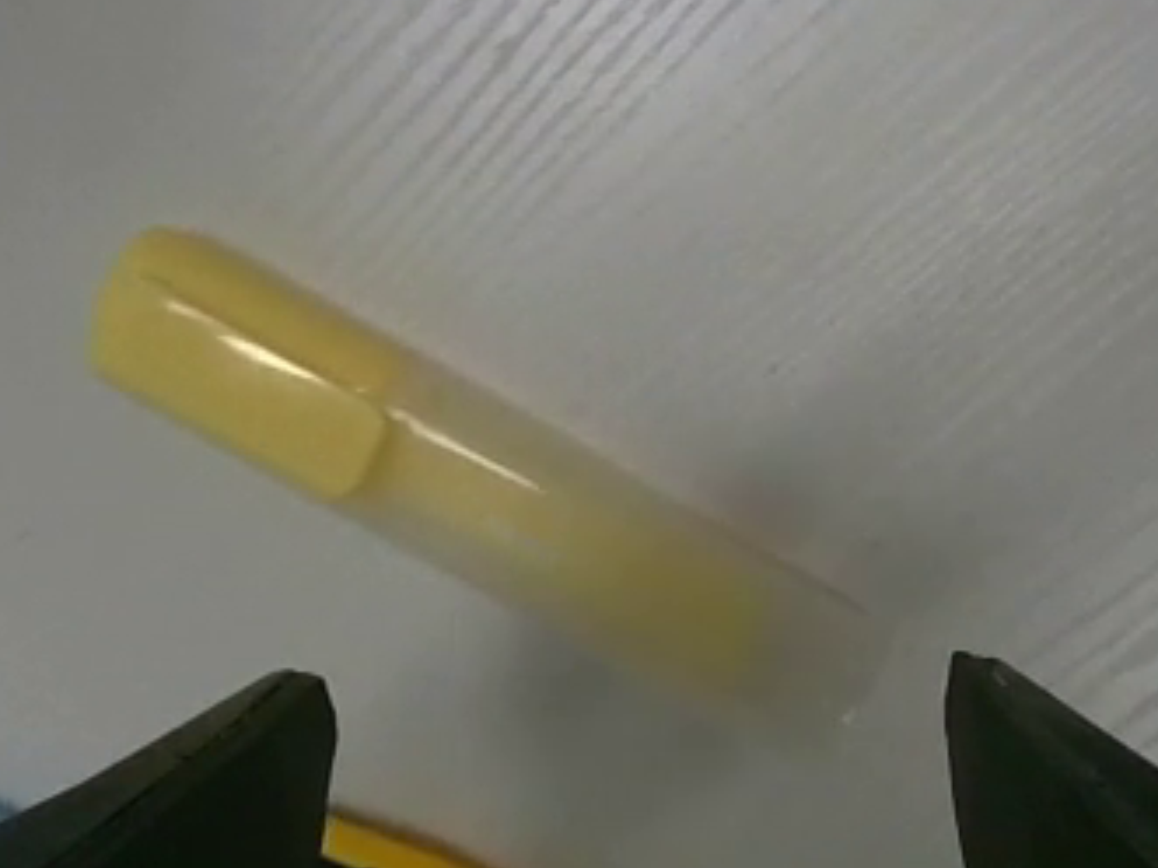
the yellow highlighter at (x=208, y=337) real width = 0.026 m.
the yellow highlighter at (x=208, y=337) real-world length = 0.119 m.
